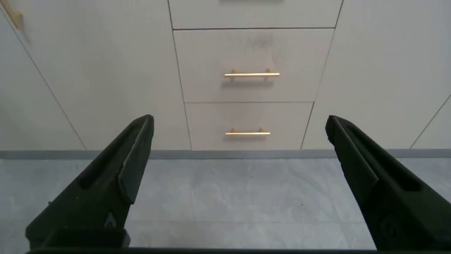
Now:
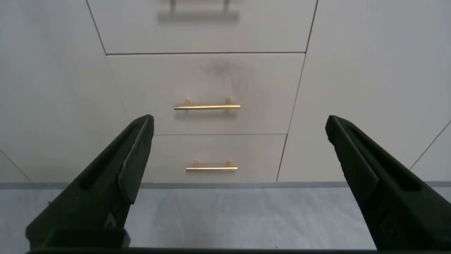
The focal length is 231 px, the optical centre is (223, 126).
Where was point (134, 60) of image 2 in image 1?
[196, 33]
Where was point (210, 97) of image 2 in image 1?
[253, 67]
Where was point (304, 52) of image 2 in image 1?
[334, 27]
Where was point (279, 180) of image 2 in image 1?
[303, 147]
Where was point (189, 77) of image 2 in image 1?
[239, 49]
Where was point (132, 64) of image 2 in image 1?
[194, 37]
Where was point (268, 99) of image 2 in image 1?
[300, 70]
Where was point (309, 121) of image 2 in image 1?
[332, 90]
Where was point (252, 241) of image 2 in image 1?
[280, 200]
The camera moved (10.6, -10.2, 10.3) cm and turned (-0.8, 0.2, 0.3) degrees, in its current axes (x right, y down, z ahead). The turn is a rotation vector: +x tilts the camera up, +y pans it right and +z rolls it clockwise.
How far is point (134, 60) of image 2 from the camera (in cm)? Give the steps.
Same point in image 1: (196, 33)
Lens distortion: small
Without the rotation = (196, 33) rotated by (0.8, -0.2, -0.3) degrees = (195, 29)
Shift in x = 195 - 134 = 61 px
Pixels from centre = 195 - 223 = -28 px
Depth = (focal length × move right - pixels from centre × move ahead) / shift = (231 × 10.6 - (-28) × 10.3) / 61 = (2448.6 - (-288.4)) / 61 = 2737 / 61 = 44.9 cm
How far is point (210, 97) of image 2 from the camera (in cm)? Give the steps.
Same point in image 1: (253, 67)
Lens distortion: small
Without the rotation = (253, 67) rotated by (0.8, -0.2, -0.3) degrees = (252, 63)
Shift in x = 252 - 210 = 42 px
Pixels from centre = 252 - 223 = 29 px
Depth = (focal length × move right - pixels from centre × move ahead) / shift = (231 × 10.6 - 29 × 10.3) / 42 = (2448.6 - 298.7) / 42 = 2149.9 / 42 = 51.2 cm
